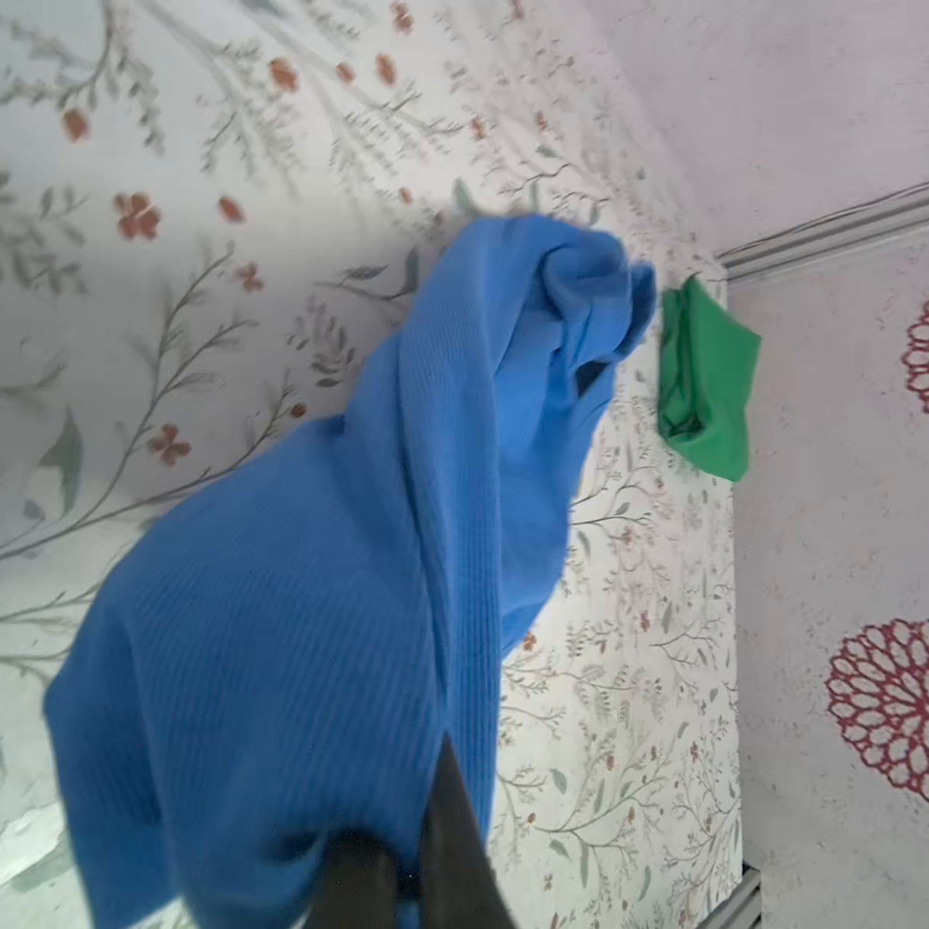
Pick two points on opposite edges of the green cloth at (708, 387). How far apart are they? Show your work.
Real size ≈ 16.7 cm
Edges: (704, 470), (713, 300)
Apparent size = √((713 − 704)² + (470 − 300)²) = 170 px
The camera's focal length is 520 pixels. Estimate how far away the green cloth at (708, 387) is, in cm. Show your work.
Depth = focal length × real size ÷ apparent size = 520 × 16.7 ÷ 170 = 51.1 cm
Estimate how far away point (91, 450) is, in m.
0.174
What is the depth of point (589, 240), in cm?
36.0
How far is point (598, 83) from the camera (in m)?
0.480
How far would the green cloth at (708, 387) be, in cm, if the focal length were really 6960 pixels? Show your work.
Depth = focal length × real size ÷ apparent size = 6960 × 16.7 ÷ 170 = 683.7 cm
